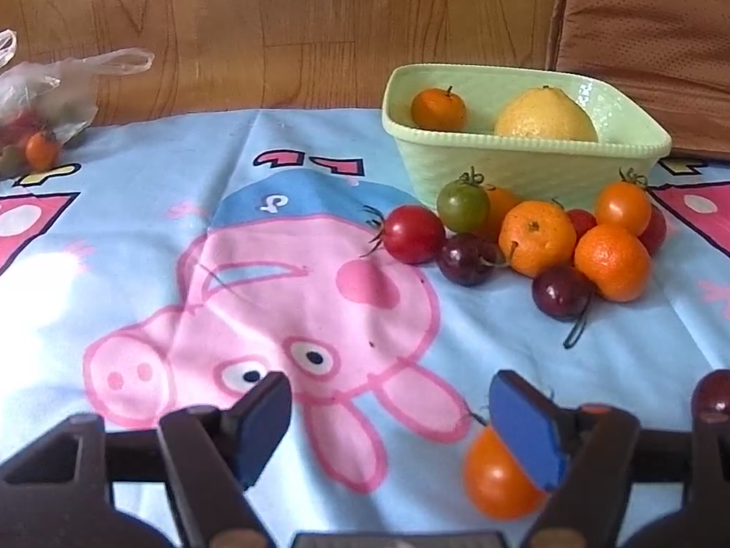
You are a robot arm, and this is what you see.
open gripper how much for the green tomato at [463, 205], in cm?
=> 2.4 centimetres
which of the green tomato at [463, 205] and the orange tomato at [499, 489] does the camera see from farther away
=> the green tomato
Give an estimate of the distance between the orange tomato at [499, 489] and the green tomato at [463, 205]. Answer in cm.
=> 14.0 centimetres
